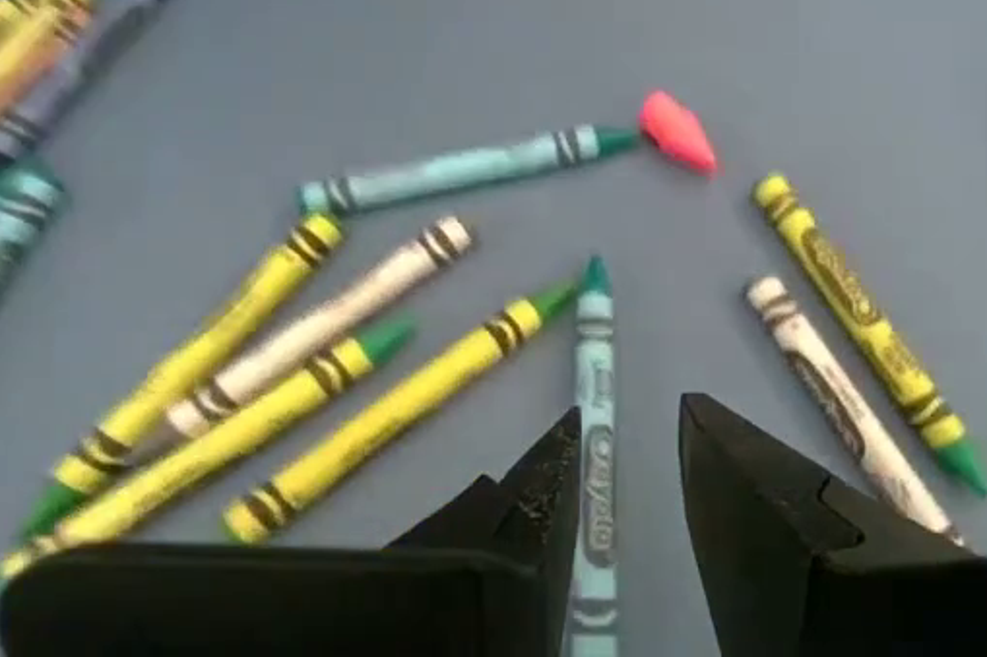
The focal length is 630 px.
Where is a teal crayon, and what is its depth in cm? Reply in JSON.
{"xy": [342, 194], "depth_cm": 15.7}
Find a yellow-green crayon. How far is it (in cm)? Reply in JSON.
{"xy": [88, 469], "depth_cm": 12.6}
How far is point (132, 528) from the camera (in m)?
0.13
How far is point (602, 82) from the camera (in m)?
0.19
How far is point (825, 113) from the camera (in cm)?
18.7
